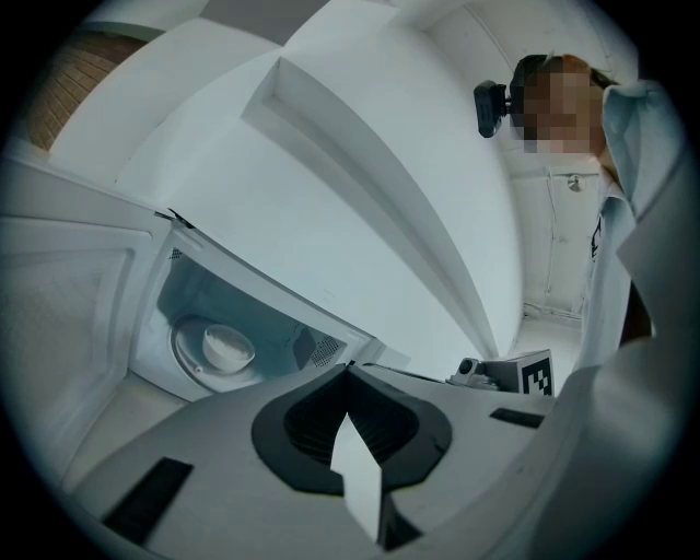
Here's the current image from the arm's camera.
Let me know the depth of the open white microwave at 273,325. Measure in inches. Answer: 16.8
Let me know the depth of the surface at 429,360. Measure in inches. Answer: 37.2
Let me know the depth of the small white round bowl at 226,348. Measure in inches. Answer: 9.3
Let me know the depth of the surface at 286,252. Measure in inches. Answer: 17.9
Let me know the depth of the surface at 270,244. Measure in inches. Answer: 17.0
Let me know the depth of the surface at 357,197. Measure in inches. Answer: 21.0
